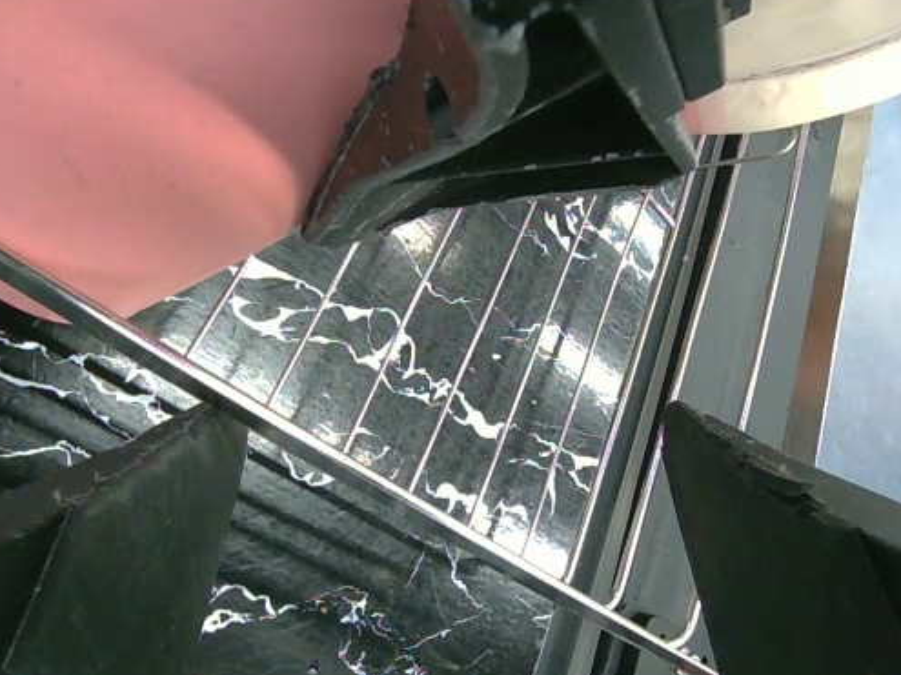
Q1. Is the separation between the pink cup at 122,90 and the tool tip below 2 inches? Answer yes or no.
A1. No.

